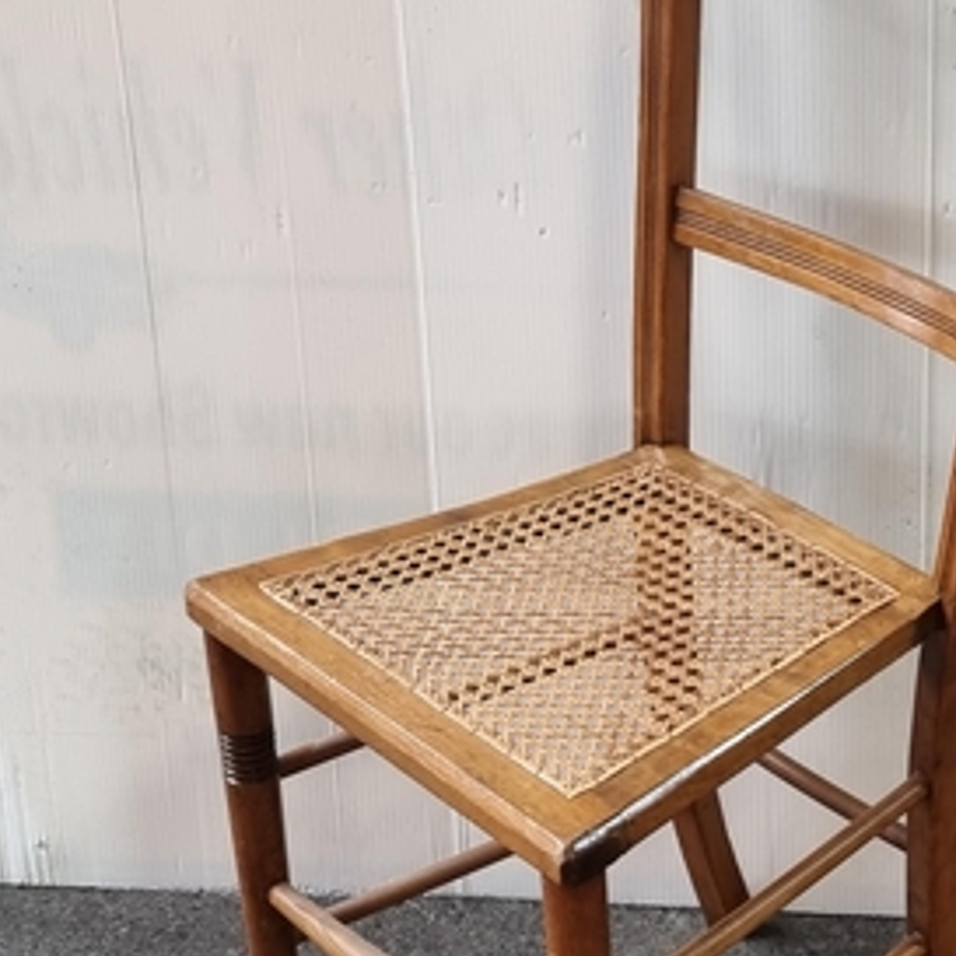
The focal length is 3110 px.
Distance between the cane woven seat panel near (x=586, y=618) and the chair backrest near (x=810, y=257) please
About 1.0 feet
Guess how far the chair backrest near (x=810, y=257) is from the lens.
About 7.0 feet
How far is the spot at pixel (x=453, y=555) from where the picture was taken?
About 7.0 feet
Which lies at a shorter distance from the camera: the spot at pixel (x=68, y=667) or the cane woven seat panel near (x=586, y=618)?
The cane woven seat panel near (x=586, y=618)
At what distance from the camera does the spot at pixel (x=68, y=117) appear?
About 7.5 feet
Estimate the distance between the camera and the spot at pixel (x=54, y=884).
About 8.5 feet
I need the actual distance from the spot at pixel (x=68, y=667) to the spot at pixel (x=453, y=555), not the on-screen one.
About 1.7 feet
